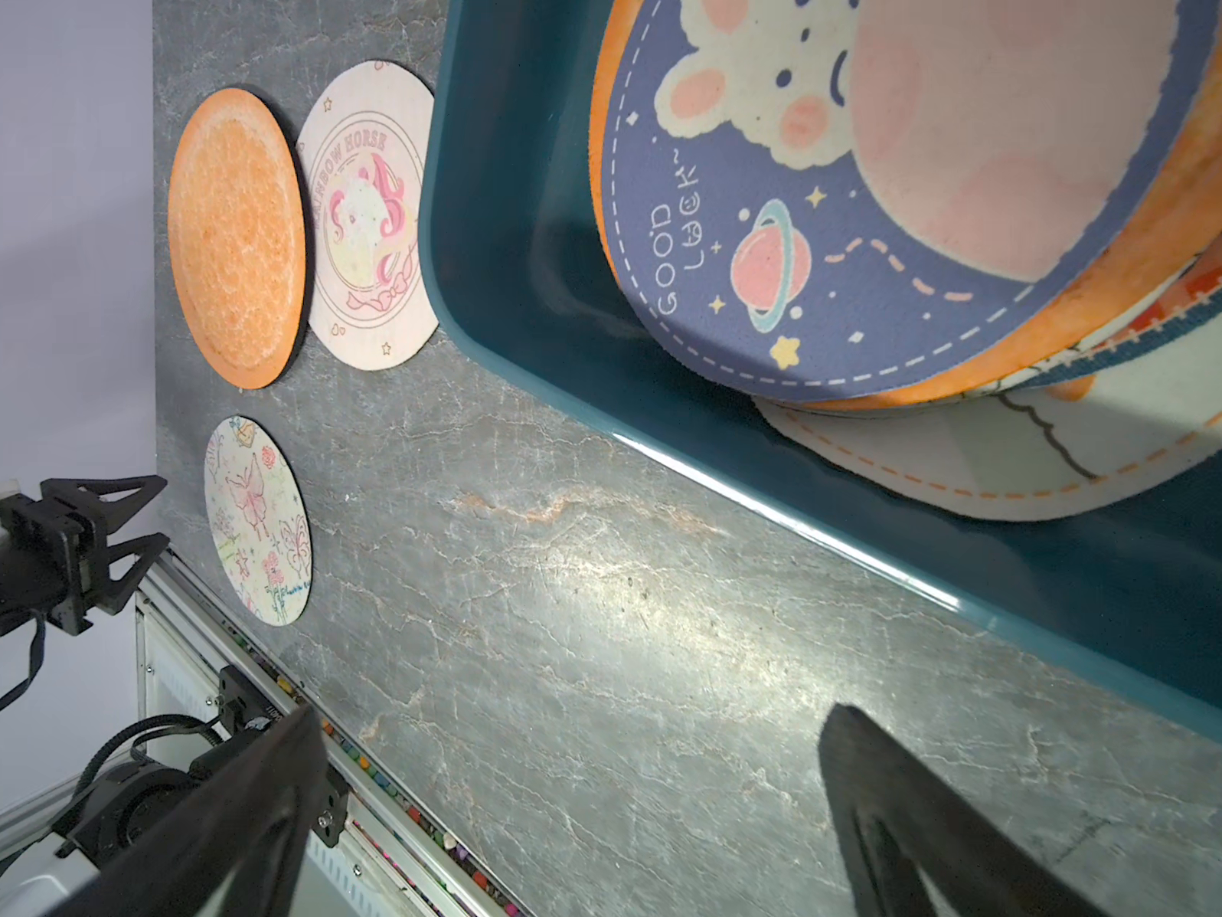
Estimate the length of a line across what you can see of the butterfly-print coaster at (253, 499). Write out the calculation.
Real size ≈ 18.1 cm
Opposite edges: (227, 419), (288, 622)
Size in pixels = √((288 − 227)² + (622 − 419)²) = 212 px
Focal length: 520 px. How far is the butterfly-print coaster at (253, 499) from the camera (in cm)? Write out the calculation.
Depth = focal length × real size / size in pixels = 520 × 18.1 / 212 = 44.4 cm
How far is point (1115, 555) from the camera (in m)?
0.17
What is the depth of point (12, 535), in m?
0.38
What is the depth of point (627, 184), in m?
0.22
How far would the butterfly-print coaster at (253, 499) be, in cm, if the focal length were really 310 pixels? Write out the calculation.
Depth = focal length × real size / size in pixels = 310 × 18.1 / 212 = 26.5 cm
